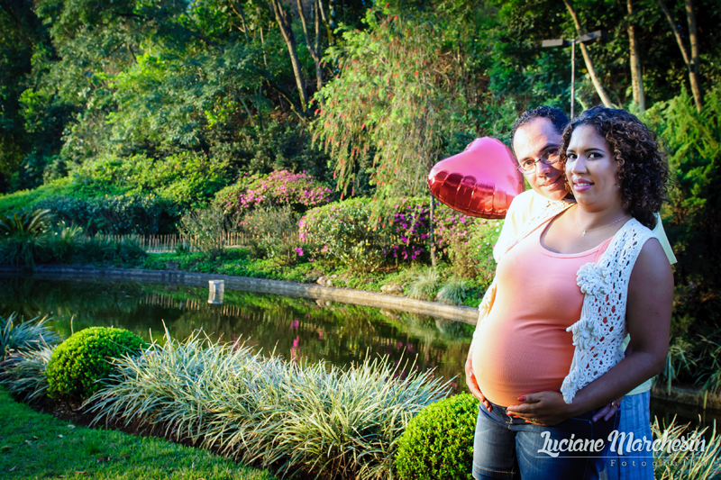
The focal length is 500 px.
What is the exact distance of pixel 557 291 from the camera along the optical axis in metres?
1.32

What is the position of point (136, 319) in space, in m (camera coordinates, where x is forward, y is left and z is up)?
(7.94, 3.52, -1.25)

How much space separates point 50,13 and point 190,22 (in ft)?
14.6

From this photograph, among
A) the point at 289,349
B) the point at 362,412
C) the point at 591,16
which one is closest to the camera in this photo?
the point at 362,412

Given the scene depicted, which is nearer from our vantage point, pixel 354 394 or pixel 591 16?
pixel 354 394

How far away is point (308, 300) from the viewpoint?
10367 mm

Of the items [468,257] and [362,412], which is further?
[468,257]

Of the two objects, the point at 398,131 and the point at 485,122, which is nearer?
the point at 398,131

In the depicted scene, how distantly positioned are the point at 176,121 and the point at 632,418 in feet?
57.8

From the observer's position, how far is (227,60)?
16.1 meters

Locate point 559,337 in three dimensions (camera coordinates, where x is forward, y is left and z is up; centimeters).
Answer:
(135, -53, -26)

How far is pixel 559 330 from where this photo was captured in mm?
1344

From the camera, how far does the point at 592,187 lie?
1319 millimetres

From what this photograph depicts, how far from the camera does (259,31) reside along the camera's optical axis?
19.8 meters

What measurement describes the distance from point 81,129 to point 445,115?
17392 millimetres

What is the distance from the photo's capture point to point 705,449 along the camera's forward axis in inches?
106

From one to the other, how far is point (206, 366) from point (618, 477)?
315cm

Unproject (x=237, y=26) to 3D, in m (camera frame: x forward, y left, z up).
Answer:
(19.66, 4.79, 8.32)

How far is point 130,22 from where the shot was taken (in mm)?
16672

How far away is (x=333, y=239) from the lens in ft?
38.0

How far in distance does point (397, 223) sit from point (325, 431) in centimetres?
847

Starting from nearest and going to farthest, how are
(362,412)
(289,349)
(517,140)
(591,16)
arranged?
(517,140) < (362,412) < (289,349) < (591,16)

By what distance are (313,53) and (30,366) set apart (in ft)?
50.6
